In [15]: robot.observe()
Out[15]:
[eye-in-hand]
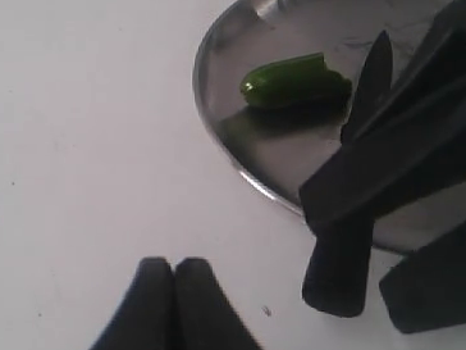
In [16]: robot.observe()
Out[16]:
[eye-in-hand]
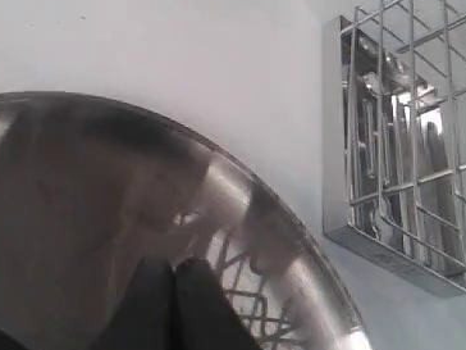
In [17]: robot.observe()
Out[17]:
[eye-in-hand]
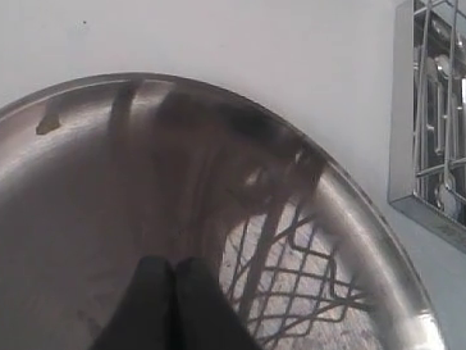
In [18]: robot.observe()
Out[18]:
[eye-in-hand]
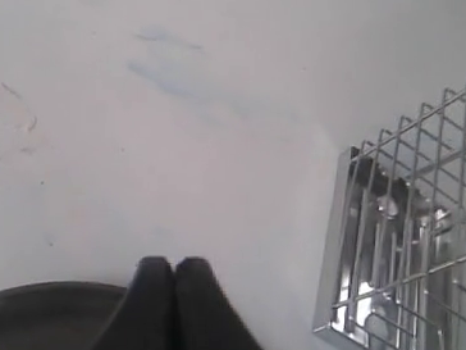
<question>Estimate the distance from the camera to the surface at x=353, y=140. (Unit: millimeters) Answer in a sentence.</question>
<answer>By my estimate, the surface at x=353, y=140 is 525 mm from the camera.</answer>
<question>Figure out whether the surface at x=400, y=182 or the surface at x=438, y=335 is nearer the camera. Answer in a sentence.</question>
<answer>When the surface at x=438, y=335 and the surface at x=400, y=182 are compared by distance to the camera, the closer is the surface at x=438, y=335.</answer>
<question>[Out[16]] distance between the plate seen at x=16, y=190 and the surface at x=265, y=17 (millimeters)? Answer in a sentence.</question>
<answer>The direct distance between the plate seen at x=16, y=190 and the surface at x=265, y=17 works out to 211 mm.</answer>
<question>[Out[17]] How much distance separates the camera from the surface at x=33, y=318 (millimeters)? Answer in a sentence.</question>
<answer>The surface at x=33, y=318 appears at a camera distance of 198 mm.</answer>
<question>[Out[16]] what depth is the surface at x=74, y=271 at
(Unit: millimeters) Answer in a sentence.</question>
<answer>Along the camera's viewing axis, the surface at x=74, y=271 is 230 mm out.</answer>
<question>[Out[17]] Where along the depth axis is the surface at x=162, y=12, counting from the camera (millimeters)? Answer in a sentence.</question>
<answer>From where the picture was taken, the surface at x=162, y=12 is about 294 mm away.</answer>
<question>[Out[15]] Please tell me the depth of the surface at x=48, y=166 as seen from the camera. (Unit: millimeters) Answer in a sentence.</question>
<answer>The depth of the surface at x=48, y=166 is 321 mm.</answer>
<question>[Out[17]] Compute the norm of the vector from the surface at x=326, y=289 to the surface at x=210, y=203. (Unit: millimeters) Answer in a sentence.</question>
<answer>In the real scene, the surface at x=326, y=289 and the surface at x=210, y=203 are separated by 68 mm, point to point.</answer>
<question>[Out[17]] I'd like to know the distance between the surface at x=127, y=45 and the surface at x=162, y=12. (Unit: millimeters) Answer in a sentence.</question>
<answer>Measured point to point, the surface at x=127, y=45 and the surface at x=162, y=12 are 33 mm apart.</answer>
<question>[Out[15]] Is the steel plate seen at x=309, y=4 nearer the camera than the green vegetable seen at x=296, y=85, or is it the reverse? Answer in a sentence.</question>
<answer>Of the steel plate seen at x=309, y=4 and the green vegetable seen at x=296, y=85, the shallower in depth is the green vegetable.</answer>
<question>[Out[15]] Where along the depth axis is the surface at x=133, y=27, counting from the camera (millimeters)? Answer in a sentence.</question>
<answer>The depth of the surface at x=133, y=27 is 424 mm.</answer>
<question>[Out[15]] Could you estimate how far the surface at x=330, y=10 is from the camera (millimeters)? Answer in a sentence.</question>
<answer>The depth at the surface at x=330, y=10 is 430 mm.</answer>
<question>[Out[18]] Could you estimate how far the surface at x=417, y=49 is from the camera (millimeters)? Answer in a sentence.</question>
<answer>The camera sees the surface at x=417, y=49 at a depth of 664 mm.</answer>
